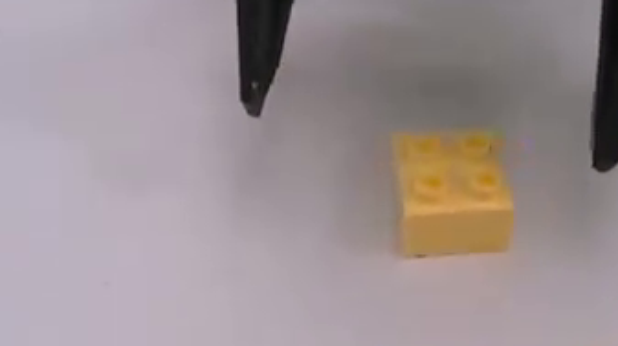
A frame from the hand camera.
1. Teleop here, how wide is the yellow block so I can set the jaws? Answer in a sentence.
The yellow block has a width of 1.3 inches.
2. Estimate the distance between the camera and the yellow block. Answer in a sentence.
The yellow block appears at a camera distance of 8.2 inches.
